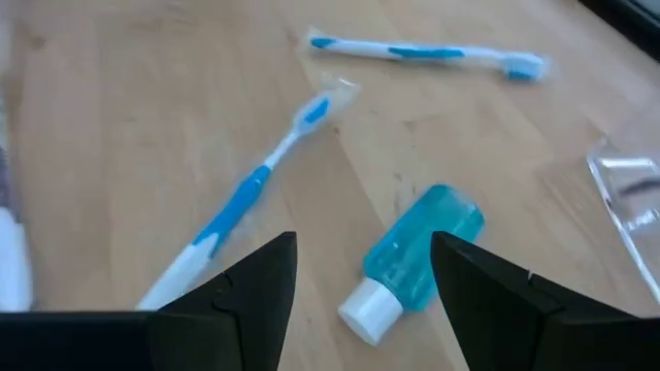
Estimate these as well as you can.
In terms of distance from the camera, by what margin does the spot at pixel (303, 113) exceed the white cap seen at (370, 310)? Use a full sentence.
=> The depth of the spot at pixel (303, 113) exceeds that of the white cap seen at (370, 310) by 2.4 in.
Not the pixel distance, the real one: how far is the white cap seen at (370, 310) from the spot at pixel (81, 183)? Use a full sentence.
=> The vector from the white cap seen at (370, 310) to the spot at pixel (81, 183) has a length of 6.9 in.
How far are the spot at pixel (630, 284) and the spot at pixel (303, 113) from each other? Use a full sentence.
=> The distance separating the spot at pixel (630, 284) and the spot at pixel (303, 113) is roughly 8.3 in.
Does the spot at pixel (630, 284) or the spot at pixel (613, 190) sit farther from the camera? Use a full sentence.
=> Comparing the spot at pixel (630, 284) with the spot at pixel (613, 190), the object at greater depth is the spot at pixel (613, 190).
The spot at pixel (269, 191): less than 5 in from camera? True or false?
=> False.
